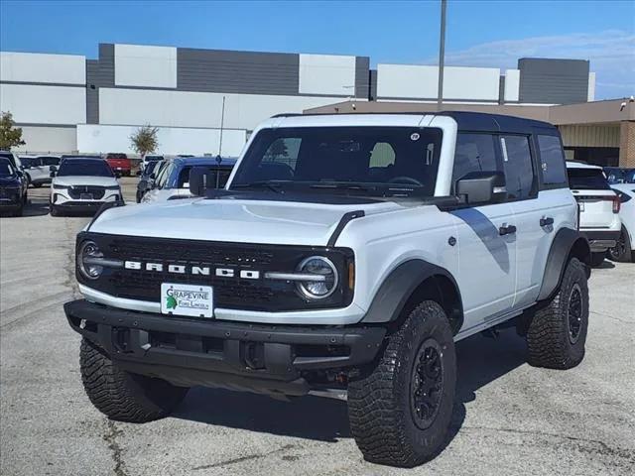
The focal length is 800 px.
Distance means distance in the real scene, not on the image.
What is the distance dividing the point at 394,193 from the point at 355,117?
2.87 feet

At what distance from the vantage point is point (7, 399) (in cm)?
603

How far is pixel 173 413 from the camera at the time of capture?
566cm

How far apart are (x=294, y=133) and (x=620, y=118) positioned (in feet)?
109

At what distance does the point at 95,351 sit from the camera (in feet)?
16.5

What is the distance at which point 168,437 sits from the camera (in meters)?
5.16

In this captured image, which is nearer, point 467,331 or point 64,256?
point 467,331

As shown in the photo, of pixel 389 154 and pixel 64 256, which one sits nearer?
pixel 389 154

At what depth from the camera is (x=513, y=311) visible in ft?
19.8

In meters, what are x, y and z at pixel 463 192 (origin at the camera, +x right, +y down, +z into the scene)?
(0.90, -0.28, 4.93)

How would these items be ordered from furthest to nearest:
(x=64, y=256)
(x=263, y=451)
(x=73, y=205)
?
(x=73, y=205), (x=64, y=256), (x=263, y=451)

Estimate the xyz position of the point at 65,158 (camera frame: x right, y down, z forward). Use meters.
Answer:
(-7.61, -2.42, 24.14)

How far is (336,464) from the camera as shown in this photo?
4656 mm

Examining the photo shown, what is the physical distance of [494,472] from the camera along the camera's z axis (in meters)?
4.57

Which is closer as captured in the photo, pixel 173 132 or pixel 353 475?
pixel 353 475

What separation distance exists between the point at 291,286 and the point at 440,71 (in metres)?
15.3

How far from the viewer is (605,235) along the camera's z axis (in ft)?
41.3

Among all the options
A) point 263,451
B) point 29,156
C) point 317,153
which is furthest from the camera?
point 29,156

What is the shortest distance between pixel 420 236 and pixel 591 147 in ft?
137

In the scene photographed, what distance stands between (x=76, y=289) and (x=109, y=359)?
6.37 metres

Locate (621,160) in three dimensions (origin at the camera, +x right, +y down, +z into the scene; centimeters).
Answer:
(1361, -349, 3569)

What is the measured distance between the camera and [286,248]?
4062 millimetres

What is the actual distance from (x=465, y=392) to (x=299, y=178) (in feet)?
6.97
